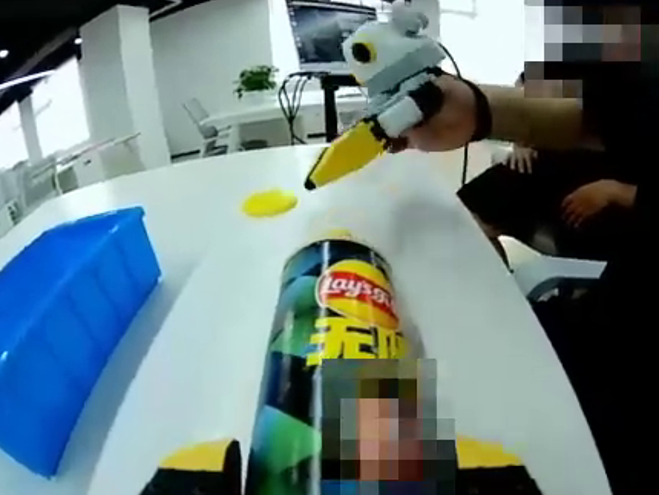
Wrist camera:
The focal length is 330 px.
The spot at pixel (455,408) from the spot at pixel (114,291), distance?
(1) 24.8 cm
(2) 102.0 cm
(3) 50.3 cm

(1)

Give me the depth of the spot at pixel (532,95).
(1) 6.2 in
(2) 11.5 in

(2)

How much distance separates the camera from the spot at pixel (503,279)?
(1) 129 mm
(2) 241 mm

(2)

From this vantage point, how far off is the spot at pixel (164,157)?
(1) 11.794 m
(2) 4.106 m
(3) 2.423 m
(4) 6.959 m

(2)

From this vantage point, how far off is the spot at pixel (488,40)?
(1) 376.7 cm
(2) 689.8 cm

(1)

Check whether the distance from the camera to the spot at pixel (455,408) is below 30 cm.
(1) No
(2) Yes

(2)

